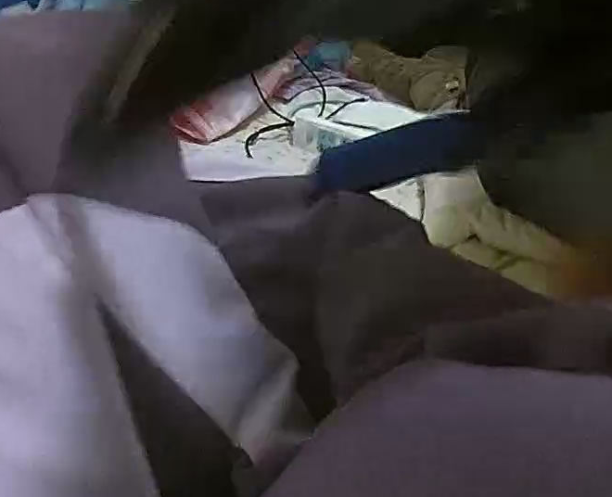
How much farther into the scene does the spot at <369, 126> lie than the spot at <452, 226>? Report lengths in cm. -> ~37.0 cm.
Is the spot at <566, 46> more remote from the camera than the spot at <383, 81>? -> Nope.
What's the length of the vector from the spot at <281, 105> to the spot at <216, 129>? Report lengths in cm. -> ~15.5 cm.
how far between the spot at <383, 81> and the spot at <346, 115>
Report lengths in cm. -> ~13.4 cm.
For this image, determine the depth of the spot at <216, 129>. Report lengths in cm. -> ~84.9 cm.
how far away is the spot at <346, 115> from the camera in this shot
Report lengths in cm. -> ~90.4 cm.
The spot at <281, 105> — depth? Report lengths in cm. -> ~95.7 cm.
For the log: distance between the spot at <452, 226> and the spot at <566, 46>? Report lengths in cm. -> ~39.8 cm.
